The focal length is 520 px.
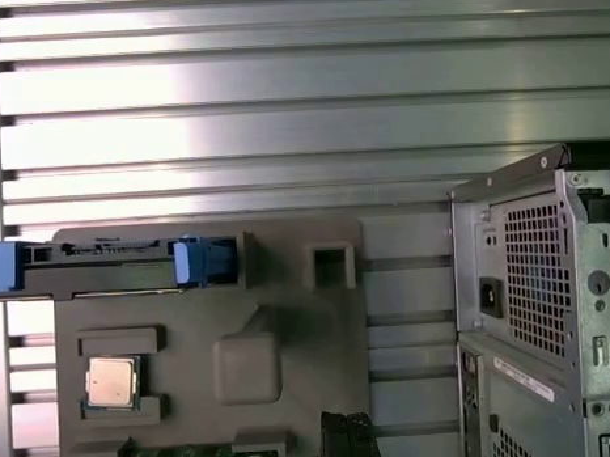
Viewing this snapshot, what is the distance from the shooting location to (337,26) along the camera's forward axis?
1.242 ft

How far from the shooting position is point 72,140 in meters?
0.376

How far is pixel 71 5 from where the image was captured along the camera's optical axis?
0.380 meters

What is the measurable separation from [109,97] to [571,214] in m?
0.315

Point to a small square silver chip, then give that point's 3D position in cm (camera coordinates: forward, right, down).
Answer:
[113,381], at (34.9, -12.9, 10.3)

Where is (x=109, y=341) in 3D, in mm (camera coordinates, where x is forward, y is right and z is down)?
(355, -134, 77)

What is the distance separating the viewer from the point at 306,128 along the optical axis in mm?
376

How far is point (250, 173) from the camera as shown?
14.77 inches

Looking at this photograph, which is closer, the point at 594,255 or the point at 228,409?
the point at 594,255

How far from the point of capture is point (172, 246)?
22.1 centimetres

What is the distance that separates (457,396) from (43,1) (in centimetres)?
41.4

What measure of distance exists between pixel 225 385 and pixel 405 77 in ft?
0.847

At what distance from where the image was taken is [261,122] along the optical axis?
37.6 centimetres

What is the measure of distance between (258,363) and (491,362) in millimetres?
148

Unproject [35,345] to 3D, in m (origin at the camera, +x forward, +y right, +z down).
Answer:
(0.370, -0.192, 0.083)

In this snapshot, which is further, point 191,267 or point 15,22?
point 15,22

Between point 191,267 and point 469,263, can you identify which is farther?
point 469,263

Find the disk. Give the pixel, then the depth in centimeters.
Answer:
(68, 267), 22.0 centimeters

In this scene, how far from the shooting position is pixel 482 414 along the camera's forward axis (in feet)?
1.016
